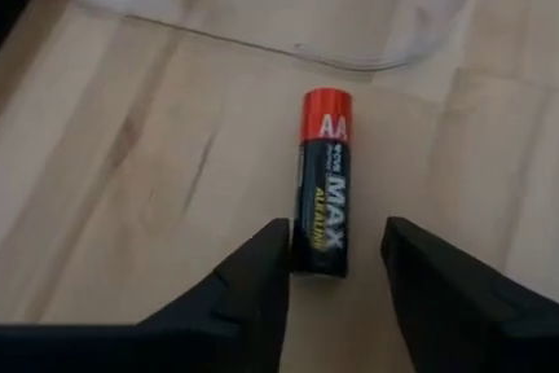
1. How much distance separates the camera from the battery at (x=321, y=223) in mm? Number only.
101
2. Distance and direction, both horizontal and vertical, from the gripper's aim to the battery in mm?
4 to the left / 7 up
